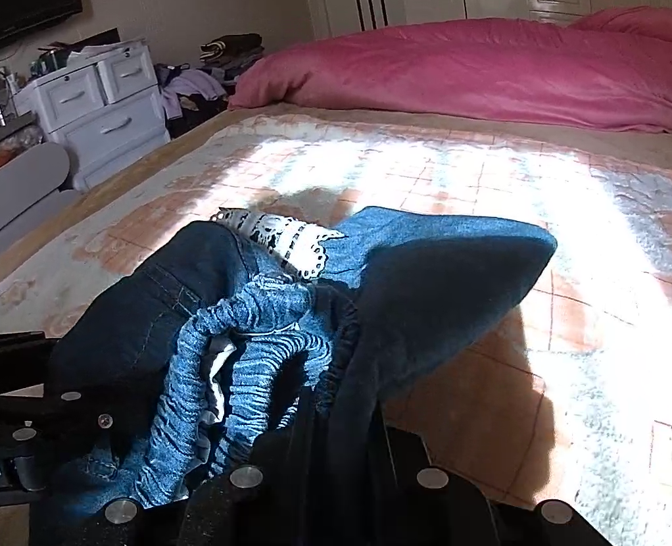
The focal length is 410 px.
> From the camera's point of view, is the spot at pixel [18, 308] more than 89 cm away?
Nope
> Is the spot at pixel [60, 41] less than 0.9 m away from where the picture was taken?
Nope
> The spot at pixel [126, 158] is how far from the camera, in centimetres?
146.4 cm
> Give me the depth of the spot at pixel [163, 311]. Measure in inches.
6.1 in
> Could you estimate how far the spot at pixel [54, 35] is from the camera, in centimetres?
125.2 cm
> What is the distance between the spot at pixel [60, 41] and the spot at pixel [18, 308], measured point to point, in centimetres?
166.1 cm
